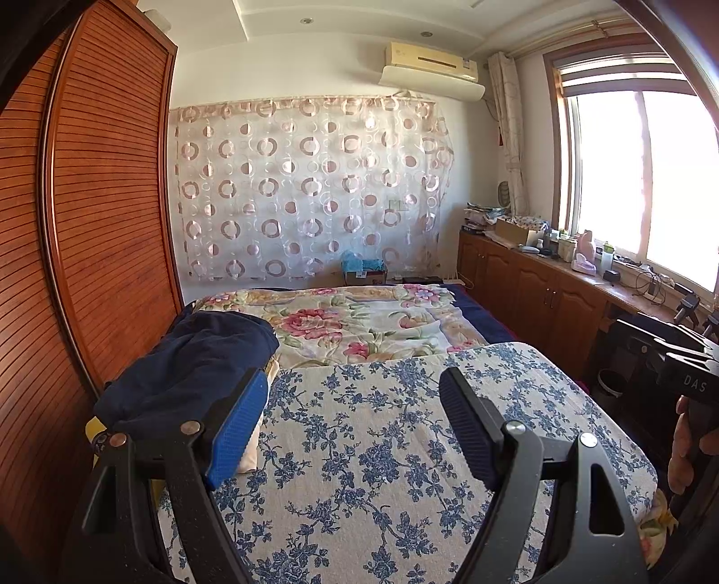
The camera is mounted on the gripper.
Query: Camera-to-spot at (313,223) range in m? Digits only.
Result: 2.00
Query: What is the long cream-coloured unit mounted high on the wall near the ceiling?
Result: An air conditioner
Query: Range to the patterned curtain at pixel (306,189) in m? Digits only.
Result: 1.90
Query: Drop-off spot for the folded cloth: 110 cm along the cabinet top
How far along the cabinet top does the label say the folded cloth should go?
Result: 110 cm
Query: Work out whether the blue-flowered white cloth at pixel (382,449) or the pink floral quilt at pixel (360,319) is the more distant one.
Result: pink floral quilt
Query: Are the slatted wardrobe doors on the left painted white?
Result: No, they are reddish-brown.
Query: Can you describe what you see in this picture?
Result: Your gripper jaws are in front of a bed with floral bedding in a bedroom that has slatted wardrobe doors on the left, a sheer circle-patterned curtain on the far wall, and a cluttered wooden cabinet under a bright window on the right.
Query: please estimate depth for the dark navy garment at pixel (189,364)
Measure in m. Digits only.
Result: 0.28
